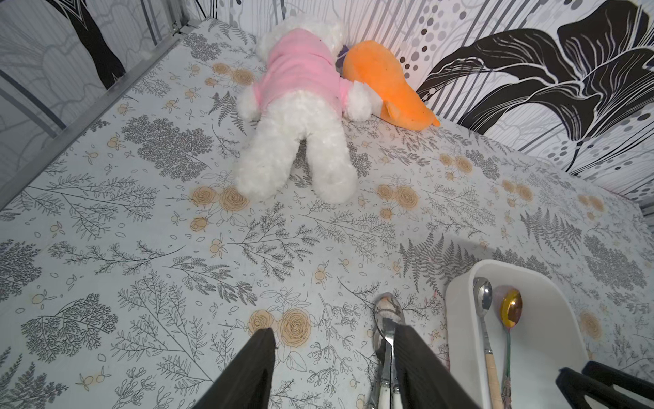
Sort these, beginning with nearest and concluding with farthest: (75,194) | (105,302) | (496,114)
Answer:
1. (105,302)
2. (75,194)
3. (496,114)

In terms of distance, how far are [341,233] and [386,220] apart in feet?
0.26

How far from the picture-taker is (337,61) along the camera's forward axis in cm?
43.3

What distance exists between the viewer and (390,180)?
0.41 meters

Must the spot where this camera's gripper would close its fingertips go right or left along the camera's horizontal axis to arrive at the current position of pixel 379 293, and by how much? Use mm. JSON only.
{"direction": "right", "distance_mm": 66}

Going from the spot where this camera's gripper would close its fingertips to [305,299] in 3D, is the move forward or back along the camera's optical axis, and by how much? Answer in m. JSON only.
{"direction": "forward", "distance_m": 0.197}

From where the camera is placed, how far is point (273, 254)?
30.5 centimetres

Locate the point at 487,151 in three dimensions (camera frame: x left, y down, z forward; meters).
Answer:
(-0.346, -0.112, 0.508)

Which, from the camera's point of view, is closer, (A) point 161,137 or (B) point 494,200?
(A) point 161,137

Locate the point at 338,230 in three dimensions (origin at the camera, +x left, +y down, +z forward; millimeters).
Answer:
(-11, 35, 343)

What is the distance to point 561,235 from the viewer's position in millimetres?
456

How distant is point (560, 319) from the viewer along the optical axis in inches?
12.28

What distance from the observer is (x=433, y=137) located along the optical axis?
0.48 metres

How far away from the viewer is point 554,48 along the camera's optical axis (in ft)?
1.29

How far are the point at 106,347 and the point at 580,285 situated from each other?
2.295 feet

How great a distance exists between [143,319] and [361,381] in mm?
250

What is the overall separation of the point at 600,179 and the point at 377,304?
0.67 meters

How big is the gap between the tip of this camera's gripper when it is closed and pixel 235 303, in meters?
0.22

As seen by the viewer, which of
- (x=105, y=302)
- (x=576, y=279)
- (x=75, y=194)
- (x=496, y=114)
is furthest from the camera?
(x=496, y=114)

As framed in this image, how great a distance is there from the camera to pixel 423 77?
1.554 ft

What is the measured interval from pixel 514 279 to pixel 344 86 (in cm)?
36.6

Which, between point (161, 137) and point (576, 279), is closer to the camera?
point (161, 137)

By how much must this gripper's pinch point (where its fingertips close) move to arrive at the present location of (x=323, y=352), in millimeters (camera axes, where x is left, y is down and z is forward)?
(9, 112, 177)

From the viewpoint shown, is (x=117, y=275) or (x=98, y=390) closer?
(x=98, y=390)

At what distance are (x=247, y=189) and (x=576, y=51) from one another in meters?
0.58

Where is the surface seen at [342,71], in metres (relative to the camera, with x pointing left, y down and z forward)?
(-0.021, -0.234, 0.429)

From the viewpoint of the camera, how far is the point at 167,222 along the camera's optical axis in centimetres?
29.0
